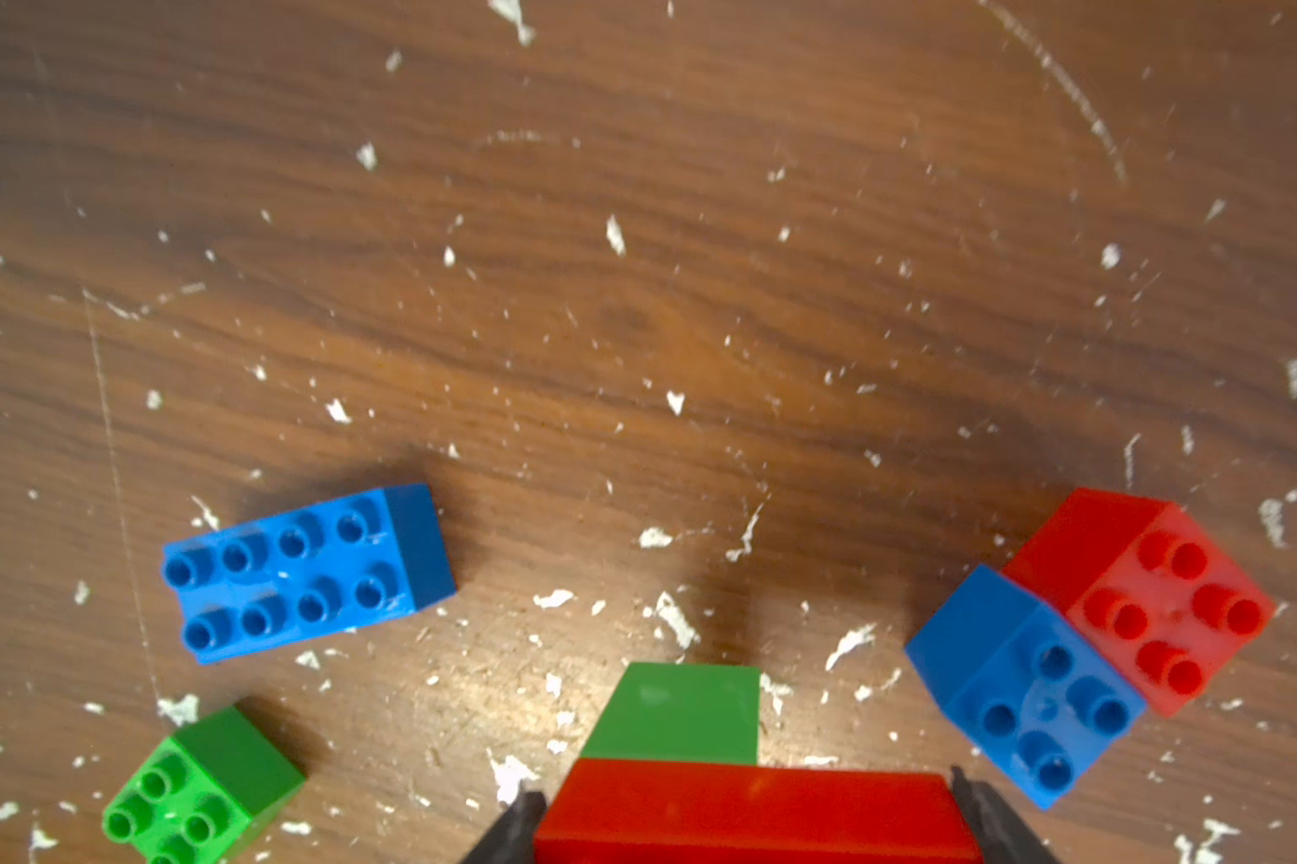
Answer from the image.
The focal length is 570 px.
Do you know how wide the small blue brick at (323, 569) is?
3.1 cm
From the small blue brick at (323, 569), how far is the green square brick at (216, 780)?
6.6 cm
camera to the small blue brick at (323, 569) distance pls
14.8 cm
